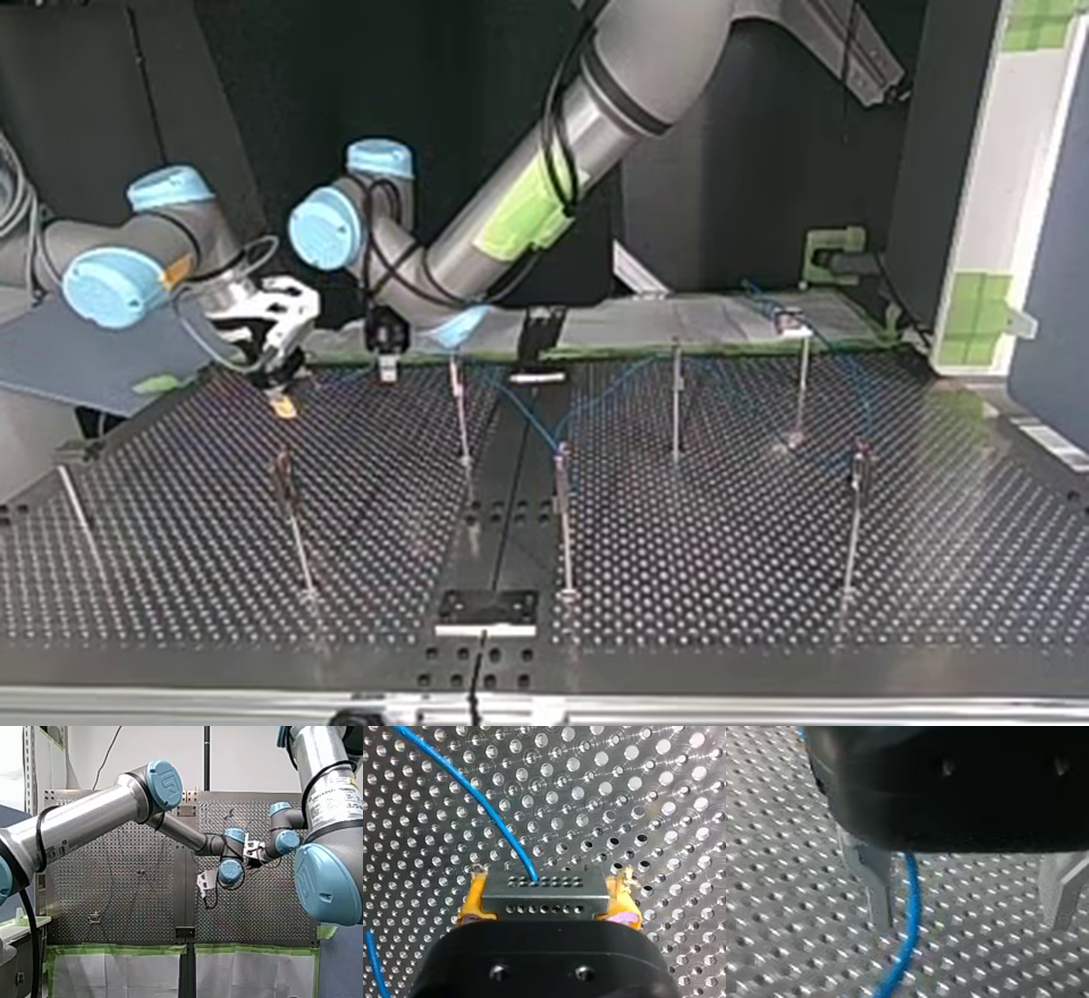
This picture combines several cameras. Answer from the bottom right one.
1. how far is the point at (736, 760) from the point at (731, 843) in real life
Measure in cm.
11.1 centimetres.
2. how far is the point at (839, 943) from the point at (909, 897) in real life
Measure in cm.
6.1 centimetres.
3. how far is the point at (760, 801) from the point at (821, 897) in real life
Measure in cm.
11.3 centimetres.
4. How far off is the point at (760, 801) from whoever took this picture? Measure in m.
0.399 metres.
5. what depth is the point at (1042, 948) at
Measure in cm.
33.9 centimetres.
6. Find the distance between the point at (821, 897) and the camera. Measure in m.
0.329 metres.
